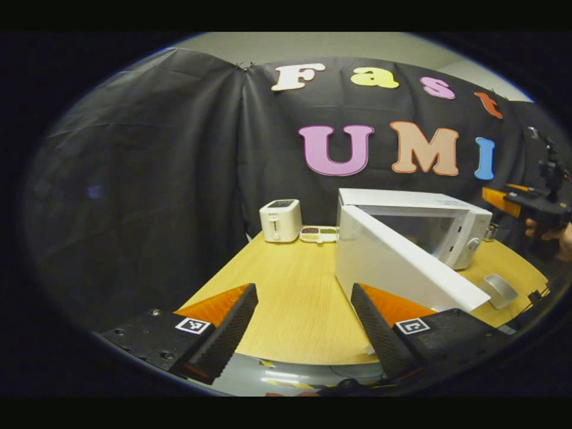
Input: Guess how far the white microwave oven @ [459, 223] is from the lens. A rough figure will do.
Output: 327 millimetres
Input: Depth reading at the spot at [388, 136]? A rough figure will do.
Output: 667 millimetres
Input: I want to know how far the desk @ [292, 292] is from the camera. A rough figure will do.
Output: 447 millimetres
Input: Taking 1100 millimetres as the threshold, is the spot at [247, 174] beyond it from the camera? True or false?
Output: false
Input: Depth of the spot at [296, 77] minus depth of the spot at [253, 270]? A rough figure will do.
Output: 111 millimetres
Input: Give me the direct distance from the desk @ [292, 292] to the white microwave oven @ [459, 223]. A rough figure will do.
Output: 477 millimetres
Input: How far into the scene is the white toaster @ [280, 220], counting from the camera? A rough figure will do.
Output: 685 millimetres
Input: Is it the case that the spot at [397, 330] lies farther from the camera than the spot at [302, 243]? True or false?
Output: false
